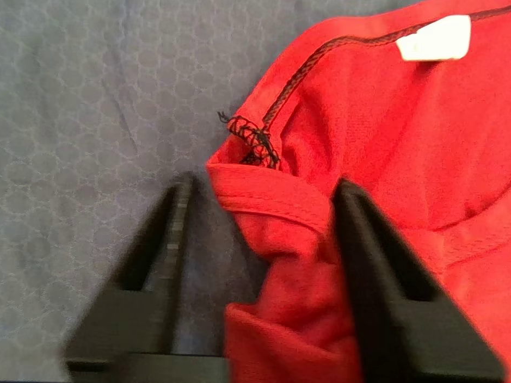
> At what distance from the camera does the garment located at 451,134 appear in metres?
roughly 0.12 meters
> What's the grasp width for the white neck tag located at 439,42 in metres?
roughly 0.01 meters
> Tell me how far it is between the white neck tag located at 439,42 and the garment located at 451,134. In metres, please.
roughly 0.03 meters
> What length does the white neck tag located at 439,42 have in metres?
roughly 0.02 meters
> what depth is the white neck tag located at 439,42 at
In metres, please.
roughly 0.11 meters
